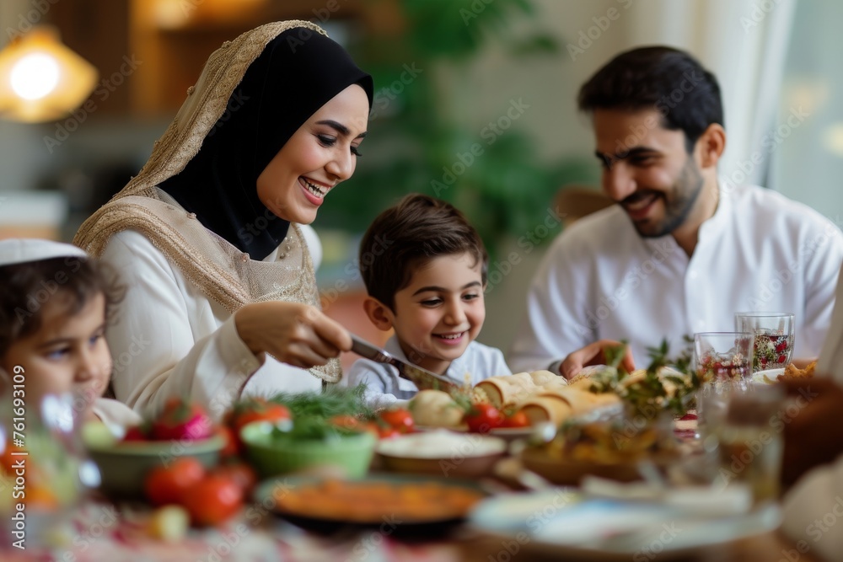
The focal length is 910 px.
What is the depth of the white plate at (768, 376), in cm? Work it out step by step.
Opposite edges: (751, 378), (783, 374)
Physical span ≈ 6.3 cm
Span in the image = √((783 - 751)² + (378 - 374)²) = 32 px
Depth = focal length × physical span / span in the image = 910 × 6.3 / 32 = 179.2 cm
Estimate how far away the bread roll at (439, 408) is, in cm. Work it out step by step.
Opposite edges: (408, 408), (463, 408)
Physical span ≈ 8.5 cm
Span in the image = 463 - 408 = 55 px
Depth = focal length × physical span / span in the image = 910 × 8.5 / 55 = 140.6 cm
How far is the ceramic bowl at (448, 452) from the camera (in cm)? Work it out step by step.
Opposite edges: (376, 446), (501, 456)
Physical span ≈ 15.9 cm
Span in the image = √((501 - 376)² + (456 - 446)²) = 125 px
Depth = focal length × physical span / span in the image = 910 × 15.9 / 125 = 115.8 cm
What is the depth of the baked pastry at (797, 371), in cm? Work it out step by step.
Opposite edges: (777, 376), (814, 372)
Physical span ≈ 7.1 cm
Span in the image = √((814 - 777)² + (376 - 372)²) = 37 px
Depth = focal length × physical span / span in the image = 910 × 7.1 / 37 = 174.6 cm
